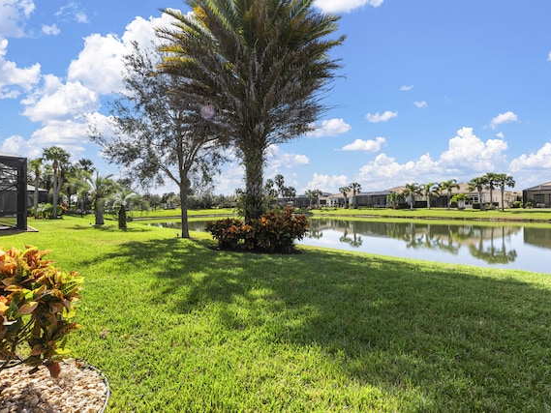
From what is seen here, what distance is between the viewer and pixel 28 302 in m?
1.80

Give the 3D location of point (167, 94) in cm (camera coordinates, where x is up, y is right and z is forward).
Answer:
(436, -421, 1214)

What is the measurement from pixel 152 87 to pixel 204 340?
1272 centimetres

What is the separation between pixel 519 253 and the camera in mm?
13448

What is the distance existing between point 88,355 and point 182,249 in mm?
6251

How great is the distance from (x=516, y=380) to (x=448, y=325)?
3.20ft

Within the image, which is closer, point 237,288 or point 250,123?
point 237,288

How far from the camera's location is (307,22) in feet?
33.4

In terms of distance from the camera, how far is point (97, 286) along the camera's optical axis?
4815 millimetres

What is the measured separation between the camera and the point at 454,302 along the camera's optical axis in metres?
4.20

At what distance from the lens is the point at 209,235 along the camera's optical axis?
1637 centimetres

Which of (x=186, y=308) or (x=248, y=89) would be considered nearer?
(x=186, y=308)

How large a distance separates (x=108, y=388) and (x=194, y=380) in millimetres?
650

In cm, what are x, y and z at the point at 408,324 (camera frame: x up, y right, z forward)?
(-130, 146, 346)

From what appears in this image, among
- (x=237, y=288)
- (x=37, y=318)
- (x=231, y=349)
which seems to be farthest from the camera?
(x=237, y=288)

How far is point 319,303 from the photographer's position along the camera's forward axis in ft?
13.6

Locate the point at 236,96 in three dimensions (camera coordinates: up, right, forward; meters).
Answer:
(3.70, -1.30, 10.50)

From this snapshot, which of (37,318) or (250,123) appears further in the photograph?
(250,123)

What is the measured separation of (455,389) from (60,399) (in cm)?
291

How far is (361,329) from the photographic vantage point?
3.34 metres

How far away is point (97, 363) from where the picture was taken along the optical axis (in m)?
2.79

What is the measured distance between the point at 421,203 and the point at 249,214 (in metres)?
63.6

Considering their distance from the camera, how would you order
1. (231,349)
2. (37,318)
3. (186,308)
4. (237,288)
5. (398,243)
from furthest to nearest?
(398,243), (237,288), (186,308), (231,349), (37,318)
